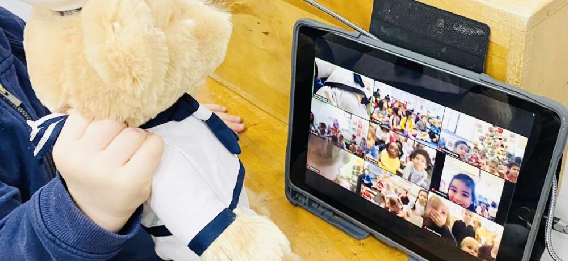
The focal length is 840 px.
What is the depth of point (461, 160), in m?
0.627
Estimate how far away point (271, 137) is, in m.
0.848
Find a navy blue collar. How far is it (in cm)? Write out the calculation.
Pixel: (187, 112)
Opposite edges: (164, 110), (238, 138)
Size in pixels = √((238 - 164)² + (138 - 110)²) = 79 px
True size ≈ 5.5 cm
Depth = focal length · true size / size in pixels = 840 · 5.5 / 79 = 58.5 cm
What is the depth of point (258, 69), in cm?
86.2
